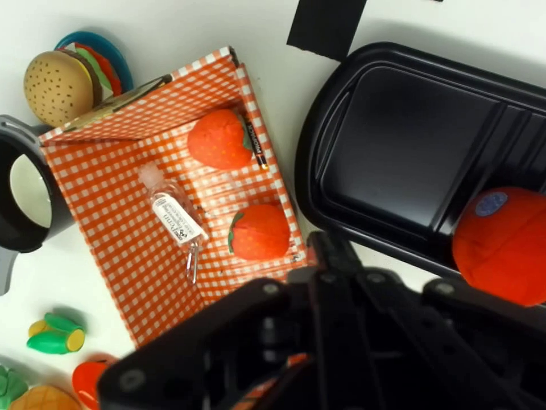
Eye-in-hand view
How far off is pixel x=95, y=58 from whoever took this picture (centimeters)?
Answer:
36.5 cm from the camera.
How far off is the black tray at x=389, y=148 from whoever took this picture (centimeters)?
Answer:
34.5 cm from the camera.
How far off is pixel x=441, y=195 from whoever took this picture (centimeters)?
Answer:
34.7 cm from the camera.
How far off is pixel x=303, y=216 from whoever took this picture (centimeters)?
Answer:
38.4 cm from the camera.
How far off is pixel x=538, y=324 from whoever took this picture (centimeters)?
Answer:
10.7 cm from the camera.
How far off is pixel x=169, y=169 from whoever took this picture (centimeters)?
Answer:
40.4 cm from the camera.
